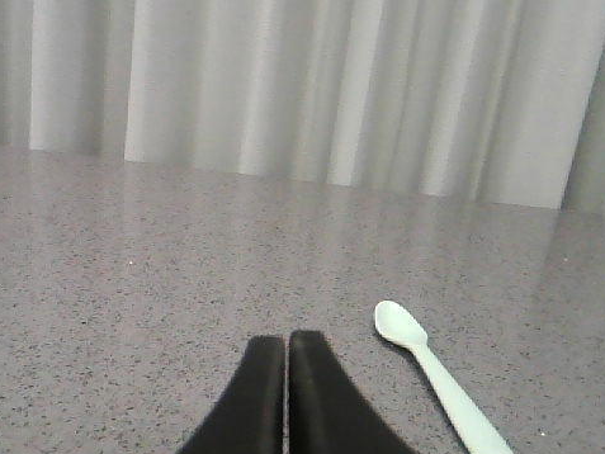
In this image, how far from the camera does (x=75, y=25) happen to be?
744 millimetres

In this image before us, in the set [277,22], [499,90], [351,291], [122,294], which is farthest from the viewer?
[499,90]

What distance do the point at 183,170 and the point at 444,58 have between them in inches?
13.72

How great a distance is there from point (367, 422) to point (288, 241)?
1.608 ft

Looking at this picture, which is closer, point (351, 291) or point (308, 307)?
point (308, 307)

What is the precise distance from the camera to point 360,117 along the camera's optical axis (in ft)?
2.55

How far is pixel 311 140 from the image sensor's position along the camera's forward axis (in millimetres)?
818

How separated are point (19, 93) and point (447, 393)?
25.94 inches

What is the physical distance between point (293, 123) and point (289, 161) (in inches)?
1.98

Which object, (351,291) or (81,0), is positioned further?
(81,0)

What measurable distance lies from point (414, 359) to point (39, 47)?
574 mm

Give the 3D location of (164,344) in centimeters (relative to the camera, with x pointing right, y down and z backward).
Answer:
(-8.2, 7.0, -37.5)

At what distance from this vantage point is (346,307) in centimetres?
46.0

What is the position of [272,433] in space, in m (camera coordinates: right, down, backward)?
(-0.004, 0.027, -0.083)

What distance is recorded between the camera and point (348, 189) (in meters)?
0.79

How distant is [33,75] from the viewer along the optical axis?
72.9 centimetres

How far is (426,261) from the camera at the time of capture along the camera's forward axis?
0.57 m

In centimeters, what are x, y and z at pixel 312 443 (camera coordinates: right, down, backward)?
(0.1, 2.8, -8.3)

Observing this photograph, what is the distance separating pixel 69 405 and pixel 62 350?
0.170 feet

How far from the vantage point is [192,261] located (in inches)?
19.62

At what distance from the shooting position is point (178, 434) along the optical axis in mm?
302

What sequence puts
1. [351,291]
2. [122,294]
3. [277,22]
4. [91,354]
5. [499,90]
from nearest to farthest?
[91,354]
[122,294]
[351,291]
[277,22]
[499,90]

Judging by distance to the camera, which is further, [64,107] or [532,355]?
[64,107]
